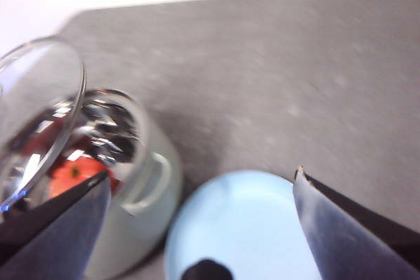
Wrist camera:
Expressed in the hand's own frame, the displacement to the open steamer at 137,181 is 0.072 m left, 0.124 m down and 0.190 m forward.
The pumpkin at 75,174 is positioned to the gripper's left.
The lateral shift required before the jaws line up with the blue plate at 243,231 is 0.053 m right.
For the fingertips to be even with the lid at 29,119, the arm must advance 0.315 m.
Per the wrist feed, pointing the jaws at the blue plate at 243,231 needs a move down.
